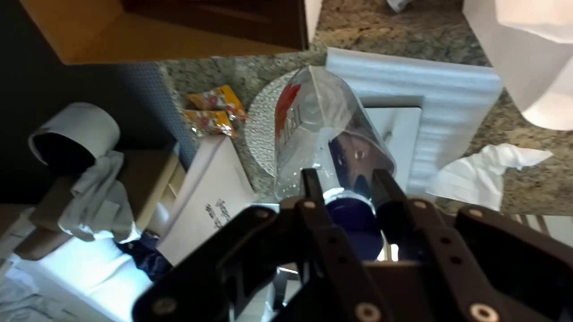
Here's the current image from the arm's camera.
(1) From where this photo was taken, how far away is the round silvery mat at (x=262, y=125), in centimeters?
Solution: Close to 74.0 centimeters.
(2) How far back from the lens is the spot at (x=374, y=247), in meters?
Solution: I'd estimate 0.145 meters.
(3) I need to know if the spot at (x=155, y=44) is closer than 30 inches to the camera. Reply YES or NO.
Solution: YES
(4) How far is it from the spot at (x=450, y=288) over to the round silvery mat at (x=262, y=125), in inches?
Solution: Somewhere around 26.7 inches.
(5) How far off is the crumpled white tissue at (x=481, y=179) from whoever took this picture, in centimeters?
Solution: 75.3 centimeters from the camera.
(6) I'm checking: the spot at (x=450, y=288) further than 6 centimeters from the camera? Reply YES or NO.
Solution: YES
